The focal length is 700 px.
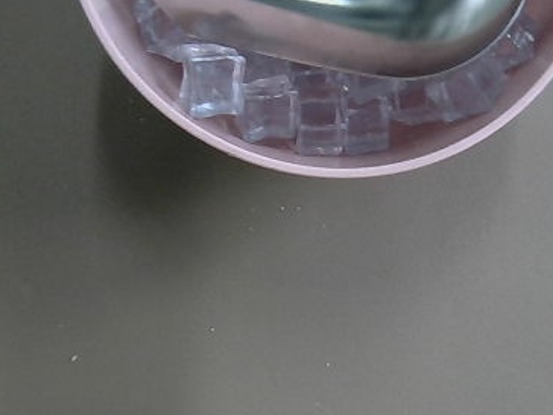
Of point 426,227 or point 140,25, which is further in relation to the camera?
point 426,227

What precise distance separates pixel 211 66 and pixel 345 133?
0.204 ft

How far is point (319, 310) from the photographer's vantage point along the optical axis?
1.145ft

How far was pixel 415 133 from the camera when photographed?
0.30 metres

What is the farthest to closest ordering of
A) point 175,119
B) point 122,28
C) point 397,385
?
point 397,385 > point 122,28 > point 175,119

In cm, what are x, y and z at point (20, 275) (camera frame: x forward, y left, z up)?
(35.0, 12.4, -3.4)

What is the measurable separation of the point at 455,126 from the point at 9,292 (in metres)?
0.23

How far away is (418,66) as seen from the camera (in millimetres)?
267

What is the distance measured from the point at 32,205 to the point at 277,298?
127 mm

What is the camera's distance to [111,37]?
26.3cm

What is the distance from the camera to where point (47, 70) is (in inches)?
14.08

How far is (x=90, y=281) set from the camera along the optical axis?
35.0 cm

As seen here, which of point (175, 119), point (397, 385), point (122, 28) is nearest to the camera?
point (175, 119)

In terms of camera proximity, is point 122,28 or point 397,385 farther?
point 397,385

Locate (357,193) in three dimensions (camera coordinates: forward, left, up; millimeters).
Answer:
(353, -41, 7)

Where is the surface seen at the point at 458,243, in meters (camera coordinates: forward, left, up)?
(0.351, -0.092, -0.018)

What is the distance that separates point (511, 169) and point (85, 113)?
0.702 ft

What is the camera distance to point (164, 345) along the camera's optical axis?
1.141ft

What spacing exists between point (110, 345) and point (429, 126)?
0.18 meters

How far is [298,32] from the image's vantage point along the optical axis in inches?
10.60

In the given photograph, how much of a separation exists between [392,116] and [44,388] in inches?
8.32

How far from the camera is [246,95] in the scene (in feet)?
0.96

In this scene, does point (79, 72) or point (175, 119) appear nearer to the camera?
point (175, 119)
